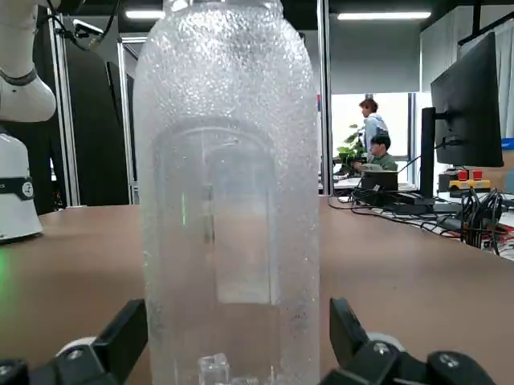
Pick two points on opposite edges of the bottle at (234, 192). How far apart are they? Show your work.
Physical size ~ 7.8 cm
Opposite edges: (140, 195), (317, 190)
Apparent size = sqrt((317 - 140)**2 + (195 - 190)**2) = 177 px
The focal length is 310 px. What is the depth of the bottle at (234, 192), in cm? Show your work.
Depth = focal length * physical size / apparent size = 310 * 7.8 / 177 = 13.7 cm
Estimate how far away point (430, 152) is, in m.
0.994
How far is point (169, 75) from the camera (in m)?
0.126
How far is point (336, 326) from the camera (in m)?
0.128
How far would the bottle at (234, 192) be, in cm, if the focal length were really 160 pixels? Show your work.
Depth = focal length * physical size / apparent size = 160 * 7.8 / 177 = 7.1 cm
